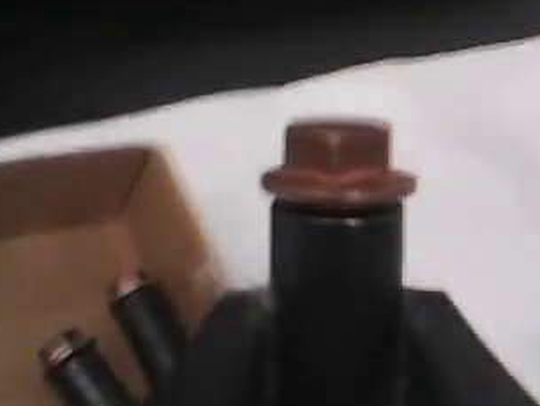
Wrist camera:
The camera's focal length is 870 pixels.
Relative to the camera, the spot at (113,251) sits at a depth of 29.7 cm.
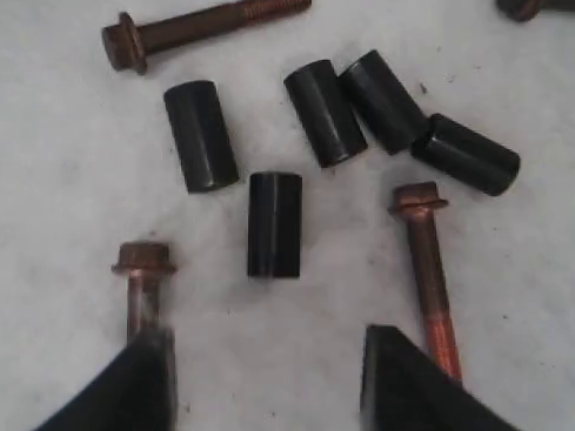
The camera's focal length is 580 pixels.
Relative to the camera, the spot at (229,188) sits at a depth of 20.5 cm.
